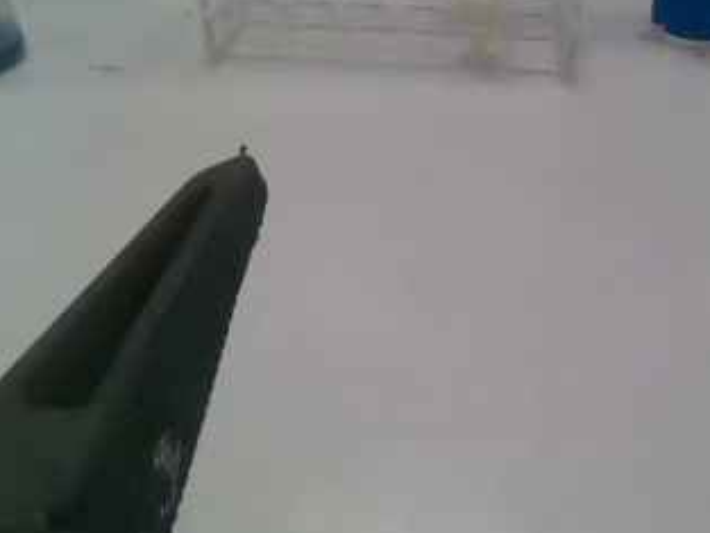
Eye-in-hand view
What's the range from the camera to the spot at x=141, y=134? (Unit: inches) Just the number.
17.2
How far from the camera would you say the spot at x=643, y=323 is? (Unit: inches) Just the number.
12.4
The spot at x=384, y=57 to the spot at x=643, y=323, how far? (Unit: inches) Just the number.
10.2
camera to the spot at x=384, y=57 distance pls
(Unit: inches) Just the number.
19.1
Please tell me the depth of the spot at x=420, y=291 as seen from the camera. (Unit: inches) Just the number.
13.3
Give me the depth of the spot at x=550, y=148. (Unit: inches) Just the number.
16.1
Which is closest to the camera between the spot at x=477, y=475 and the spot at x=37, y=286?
spot at x=477, y=475
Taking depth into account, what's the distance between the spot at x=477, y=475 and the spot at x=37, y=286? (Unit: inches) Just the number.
8.4
